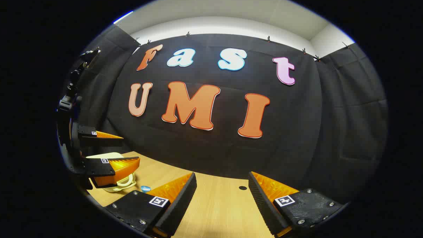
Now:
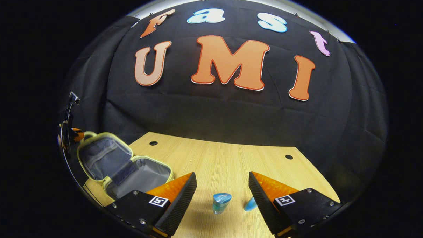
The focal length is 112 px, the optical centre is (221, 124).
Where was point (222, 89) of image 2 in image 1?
[182, 127]
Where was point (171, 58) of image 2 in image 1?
[151, 98]
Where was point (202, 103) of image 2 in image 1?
[168, 136]
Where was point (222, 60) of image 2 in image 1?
[182, 104]
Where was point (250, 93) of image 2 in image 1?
[203, 132]
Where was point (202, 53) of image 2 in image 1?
[170, 97]
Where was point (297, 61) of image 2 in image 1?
[248, 99]
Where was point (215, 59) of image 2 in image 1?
[178, 103]
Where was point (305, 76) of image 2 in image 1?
[256, 114]
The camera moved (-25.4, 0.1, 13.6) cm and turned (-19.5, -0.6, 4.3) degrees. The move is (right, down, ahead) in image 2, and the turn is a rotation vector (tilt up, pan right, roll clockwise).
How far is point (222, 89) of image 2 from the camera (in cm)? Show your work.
In image 1: (182, 127)
Lens distortion: too large to triangulate
Estimated depth ≈ 51.2 cm
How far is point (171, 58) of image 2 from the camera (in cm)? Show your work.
In image 1: (151, 98)
Lens distortion: too large to triangulate
Estimated depth ≈ 44.0 cm
